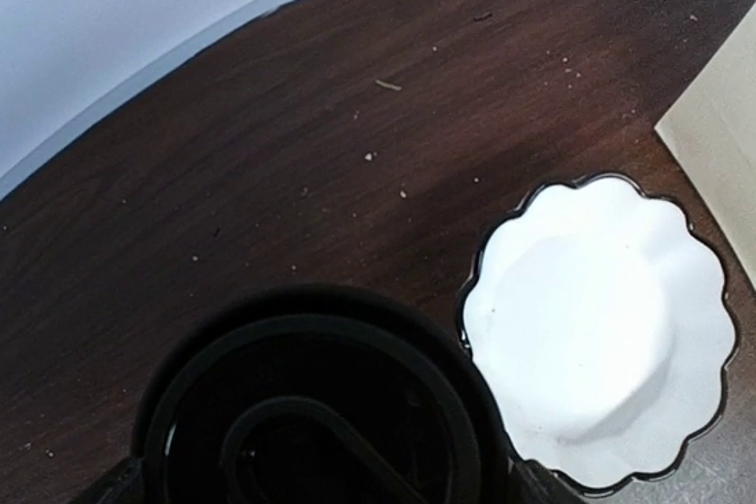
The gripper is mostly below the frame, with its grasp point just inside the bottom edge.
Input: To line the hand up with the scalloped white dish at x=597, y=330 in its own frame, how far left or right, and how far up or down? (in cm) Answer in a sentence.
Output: In the gripper's frame, pointing the fingers straight at the scalloped white dish at x=597, y=330 calls for a shift of 13.2 cm right and 3.2 cm down.
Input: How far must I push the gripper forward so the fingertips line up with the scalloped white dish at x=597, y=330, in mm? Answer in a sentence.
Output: The gripper's remaining advance to be level with the scalloped white dish at x=597, y=330 is 105 mm.
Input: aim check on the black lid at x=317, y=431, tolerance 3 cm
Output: yes
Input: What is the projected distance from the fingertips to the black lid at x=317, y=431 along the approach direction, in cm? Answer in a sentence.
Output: Projected onto the approach axis, the distance from the fingertips to the black lid at x=317, y=431 comes to 0.6 cm.
